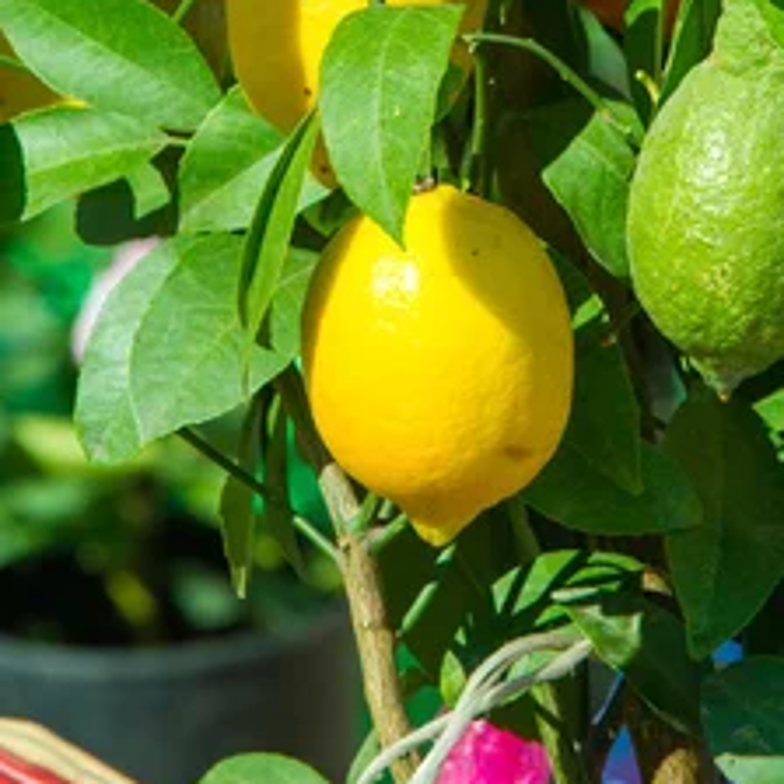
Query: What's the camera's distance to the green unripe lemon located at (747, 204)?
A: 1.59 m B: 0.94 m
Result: B
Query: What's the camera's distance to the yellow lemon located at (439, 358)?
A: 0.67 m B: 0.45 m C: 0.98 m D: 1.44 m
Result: C
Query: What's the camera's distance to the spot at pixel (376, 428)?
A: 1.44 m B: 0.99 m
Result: B
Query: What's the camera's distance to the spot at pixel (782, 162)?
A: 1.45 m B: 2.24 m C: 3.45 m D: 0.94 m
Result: D
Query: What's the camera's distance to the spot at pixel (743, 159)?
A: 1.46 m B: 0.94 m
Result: B
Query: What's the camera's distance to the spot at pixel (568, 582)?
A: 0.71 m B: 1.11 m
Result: B
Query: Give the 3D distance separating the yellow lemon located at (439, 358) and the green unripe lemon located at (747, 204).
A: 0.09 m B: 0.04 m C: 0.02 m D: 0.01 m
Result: A
